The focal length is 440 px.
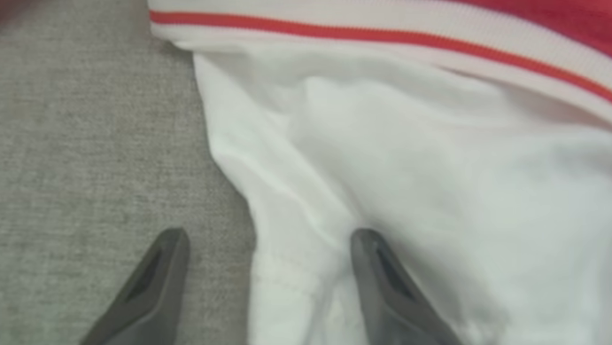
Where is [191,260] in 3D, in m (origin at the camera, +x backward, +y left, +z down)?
(-0.098, 0.026, 0.020)

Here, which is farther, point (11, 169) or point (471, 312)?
point (11, 169)

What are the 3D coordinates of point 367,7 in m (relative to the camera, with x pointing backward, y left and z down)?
(-0.116, -0.016, -0.042)

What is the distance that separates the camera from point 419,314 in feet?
0.254

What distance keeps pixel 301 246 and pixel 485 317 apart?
41 mm

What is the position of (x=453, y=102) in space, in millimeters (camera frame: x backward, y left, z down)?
(-109, -36, -17)

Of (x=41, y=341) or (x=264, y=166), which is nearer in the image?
(x=41, y=341)

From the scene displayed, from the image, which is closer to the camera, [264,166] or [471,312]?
[471,312]

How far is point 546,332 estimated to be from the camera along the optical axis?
0.084m

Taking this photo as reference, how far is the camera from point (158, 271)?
0.277ft

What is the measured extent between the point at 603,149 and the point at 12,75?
0.159 m

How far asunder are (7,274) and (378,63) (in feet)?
0.335

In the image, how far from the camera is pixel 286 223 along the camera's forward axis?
10.3 cm

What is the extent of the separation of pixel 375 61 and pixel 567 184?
5.3 centimetres

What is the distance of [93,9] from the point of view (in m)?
0.153

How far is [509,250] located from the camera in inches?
3.46

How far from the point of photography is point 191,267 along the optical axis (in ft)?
0.318

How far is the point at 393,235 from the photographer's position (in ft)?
0.318

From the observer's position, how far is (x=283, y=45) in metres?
0.119

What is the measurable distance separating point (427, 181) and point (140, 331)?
0.214 feet

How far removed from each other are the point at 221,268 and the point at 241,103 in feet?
0.154
